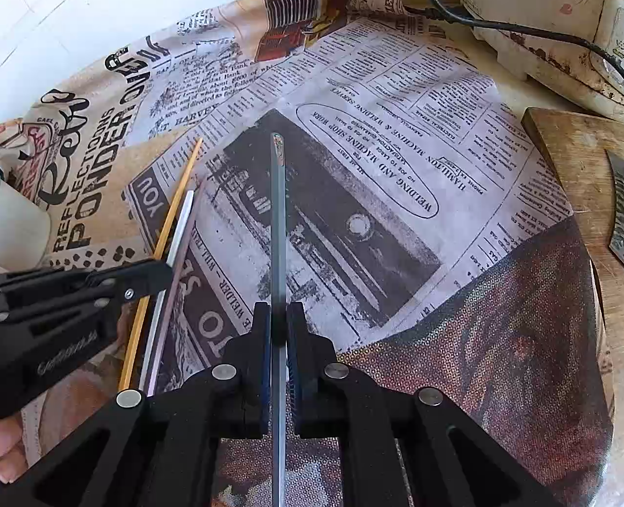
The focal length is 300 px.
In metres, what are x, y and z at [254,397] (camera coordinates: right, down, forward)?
(-0.014, 0.038, 0.072)

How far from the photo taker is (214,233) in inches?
7.50

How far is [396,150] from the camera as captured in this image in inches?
7.35

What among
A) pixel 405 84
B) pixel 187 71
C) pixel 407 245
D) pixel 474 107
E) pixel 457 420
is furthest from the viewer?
pixel 187 71

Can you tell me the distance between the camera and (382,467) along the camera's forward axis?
0.049 m

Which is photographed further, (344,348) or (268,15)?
(268,15)

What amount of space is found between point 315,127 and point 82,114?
1.303 feet

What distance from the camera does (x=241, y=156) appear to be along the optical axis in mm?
210

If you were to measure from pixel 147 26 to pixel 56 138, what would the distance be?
244 mm

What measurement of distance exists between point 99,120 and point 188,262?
11.77 inches

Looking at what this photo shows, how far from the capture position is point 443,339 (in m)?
0.142

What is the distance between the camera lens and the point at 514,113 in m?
0.177

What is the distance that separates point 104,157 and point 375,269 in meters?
0.302

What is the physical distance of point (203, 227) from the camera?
19.4 centimetres

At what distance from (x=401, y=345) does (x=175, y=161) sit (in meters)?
0.221

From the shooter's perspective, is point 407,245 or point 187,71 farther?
point 187,71

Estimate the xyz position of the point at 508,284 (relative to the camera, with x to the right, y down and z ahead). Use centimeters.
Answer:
(11.0, 1.8, 14.3)

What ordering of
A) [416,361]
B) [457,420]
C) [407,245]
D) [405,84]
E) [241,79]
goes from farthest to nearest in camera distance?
[241,79] > [405,84] > [407,245] > [416,361] > [457,420]

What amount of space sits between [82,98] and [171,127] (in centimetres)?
25.3

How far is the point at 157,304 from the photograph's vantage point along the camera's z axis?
178 millimetres

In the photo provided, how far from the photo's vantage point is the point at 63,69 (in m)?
0.273

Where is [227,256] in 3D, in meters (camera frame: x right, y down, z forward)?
(-0.053, 0.002, 0.183)

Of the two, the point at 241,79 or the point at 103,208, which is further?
the point at 241,79
